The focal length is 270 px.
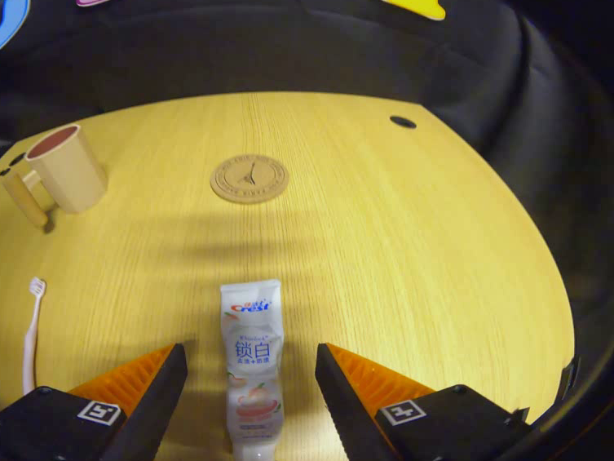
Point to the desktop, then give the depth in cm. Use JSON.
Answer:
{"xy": [420, 263], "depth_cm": 25.2}

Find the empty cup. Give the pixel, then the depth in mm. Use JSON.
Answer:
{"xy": [68, 169], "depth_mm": 189}

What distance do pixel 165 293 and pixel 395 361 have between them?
204 mm

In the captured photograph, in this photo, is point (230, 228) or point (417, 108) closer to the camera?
point (230, 228)

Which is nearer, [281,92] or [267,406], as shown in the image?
[267,406]

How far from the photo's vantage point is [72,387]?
0.363 ft

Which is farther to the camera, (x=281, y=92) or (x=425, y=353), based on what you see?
(x=281, y=92)

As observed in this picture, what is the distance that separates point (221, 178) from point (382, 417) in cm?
30.4

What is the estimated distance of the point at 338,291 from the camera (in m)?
0.22

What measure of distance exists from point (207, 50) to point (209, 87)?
104mm

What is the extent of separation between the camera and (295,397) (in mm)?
155

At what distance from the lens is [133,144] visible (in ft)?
1.12

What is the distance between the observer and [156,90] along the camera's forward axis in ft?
1.36

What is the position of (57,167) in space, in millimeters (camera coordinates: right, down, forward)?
(-257, -82, 176)

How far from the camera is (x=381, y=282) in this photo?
23.1cm

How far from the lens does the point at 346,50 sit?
1.357 feet

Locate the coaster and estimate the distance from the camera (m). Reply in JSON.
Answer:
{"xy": [249, 179], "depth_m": 0.305}

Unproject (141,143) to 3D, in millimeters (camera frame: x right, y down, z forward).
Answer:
(-261, -168, 346)

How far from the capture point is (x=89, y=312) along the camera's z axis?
162 millimetres

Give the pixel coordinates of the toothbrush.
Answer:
(31, 332)

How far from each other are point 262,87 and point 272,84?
0.02 metres

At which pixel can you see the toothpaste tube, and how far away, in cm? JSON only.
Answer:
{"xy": [253, 369], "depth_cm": 14.5}
